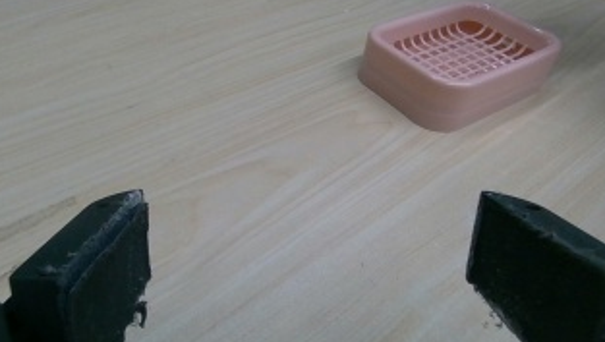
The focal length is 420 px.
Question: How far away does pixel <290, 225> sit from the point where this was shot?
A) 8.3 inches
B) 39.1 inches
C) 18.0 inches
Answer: A

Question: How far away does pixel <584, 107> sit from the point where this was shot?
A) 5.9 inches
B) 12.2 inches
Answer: B

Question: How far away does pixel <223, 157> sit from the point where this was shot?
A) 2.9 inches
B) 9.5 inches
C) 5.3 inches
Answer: B

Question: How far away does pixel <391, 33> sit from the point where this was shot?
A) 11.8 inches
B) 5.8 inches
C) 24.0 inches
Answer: A

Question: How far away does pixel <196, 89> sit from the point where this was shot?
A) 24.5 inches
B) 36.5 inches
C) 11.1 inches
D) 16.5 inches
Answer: C

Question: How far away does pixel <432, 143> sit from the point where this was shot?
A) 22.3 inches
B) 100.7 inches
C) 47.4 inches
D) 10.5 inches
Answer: D

